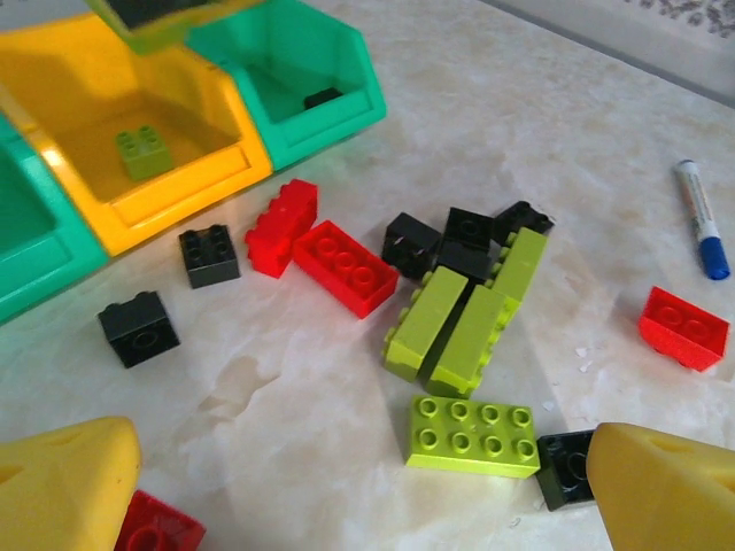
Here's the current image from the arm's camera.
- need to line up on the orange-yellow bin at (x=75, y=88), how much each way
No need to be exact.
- left: 22 cm, up: 5 cm
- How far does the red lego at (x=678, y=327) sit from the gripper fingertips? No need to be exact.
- approx. 26 cm
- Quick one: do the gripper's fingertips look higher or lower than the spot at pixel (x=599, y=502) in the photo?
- higher
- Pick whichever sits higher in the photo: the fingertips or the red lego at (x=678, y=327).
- the red lego at (x=678, y=327)
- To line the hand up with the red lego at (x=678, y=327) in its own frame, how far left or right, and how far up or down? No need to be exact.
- right: 19 cm, down: 7 cm
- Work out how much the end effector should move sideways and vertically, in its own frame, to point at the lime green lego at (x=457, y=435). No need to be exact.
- right: 5 cm, down: 9 cm
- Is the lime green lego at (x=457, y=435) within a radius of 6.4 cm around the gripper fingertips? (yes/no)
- no
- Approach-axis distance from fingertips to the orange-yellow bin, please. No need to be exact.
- approx. 31 cm
